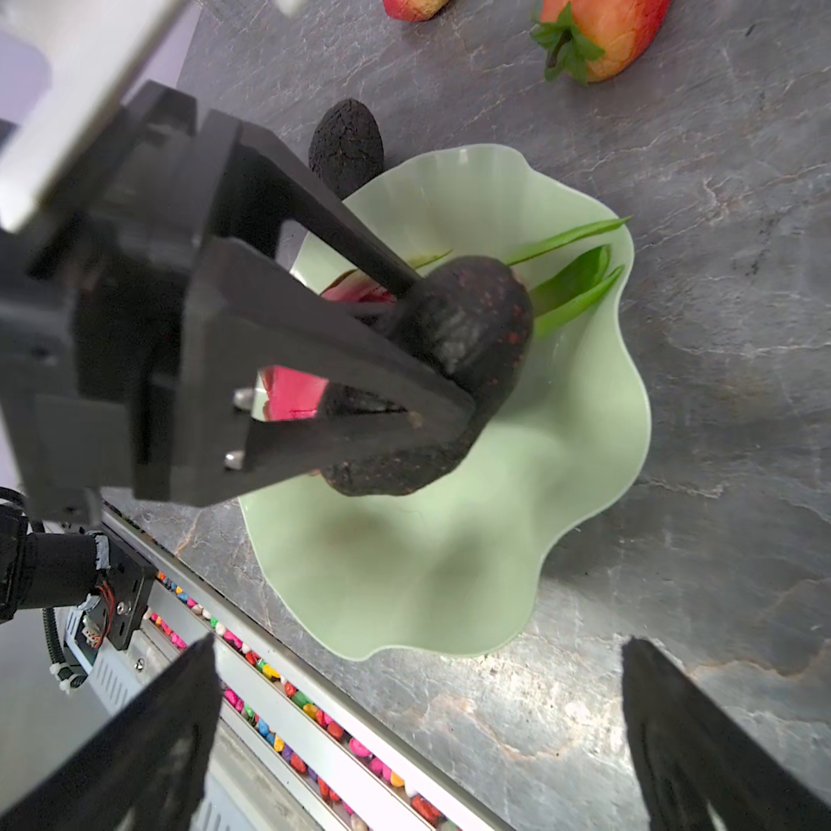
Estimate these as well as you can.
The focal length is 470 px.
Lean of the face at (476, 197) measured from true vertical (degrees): 45
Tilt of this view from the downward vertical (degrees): 38
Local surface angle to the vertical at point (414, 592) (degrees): 32
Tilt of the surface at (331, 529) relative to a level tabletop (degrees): 54
